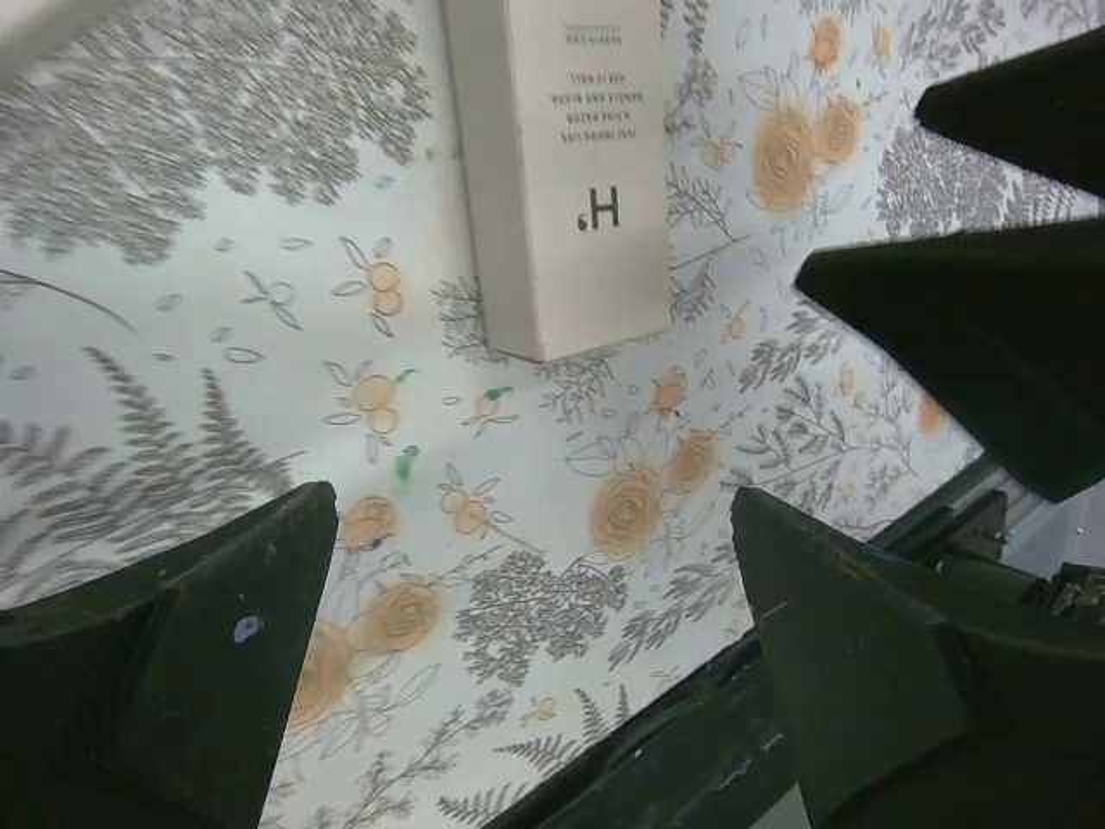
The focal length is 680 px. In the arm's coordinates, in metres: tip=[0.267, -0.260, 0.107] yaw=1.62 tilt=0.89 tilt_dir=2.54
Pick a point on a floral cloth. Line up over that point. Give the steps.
Floral cloth: pixel (239, 289)
Going straight down, the gripper lands at: (372, 429)
Gap right in the image ≈ -0.038 m
Gap up in the image ≈ 0.046 m
Image right, in the arm's axes = (cos(yaw), sin(yaw)) = (cos(1.62), sin(1.62)) = (-0.049, 0.999)
Image up, in the arm's axes = (-sin(yaw), cos(yaw)) = (-0.999, -0.049)
Move = gap right · image right + gap up · image up = -0.038 · (-0.049, 0.999) + 0.046 · (-0.999, -0.049) = (-0.044, -0.040) m
New position = tip + move = (0.267, -0.260) + (-0.044, -0.040) = (0.223, -0.300) m
Length of the move = √((-0.044)² + (-0.040)²) = 0.059 m
Lined up to begin with (within 0.02 m)? 0.059 ≥ 0.02, so no
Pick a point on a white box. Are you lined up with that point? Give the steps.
White box: pixel (558, 78)
Going straight down, the gripper lands at: (372, 429)
Gap right in the image ≈ 0.043 m
Gap up in the image ≈ 0.104 m
Image right, in the arm's axes = (cos(yaw), sin(yaw)) = (cos(1.62), sin(1.62)) = (-0.049, 0.999)
Image up, in the arm's axes = (-sin(yaw), cos(yaw)) = (-0.999, -0.049)
Move = gap right · image right + gap up · image up = 0.043 · (-0.049, 0.999) + 0.104 · (-0.999, -0.049) = (-0.106, 0.038) m
New position = tip + move = (0.267, -0.260) + (-0.106, 0.038) = (0.161, -0.222) m
Length of the move = √((-0.106)² + 0.038²) = 0.113 m
Lined up (within 0.02 m)? 0.113 ≥ 0.02, so no
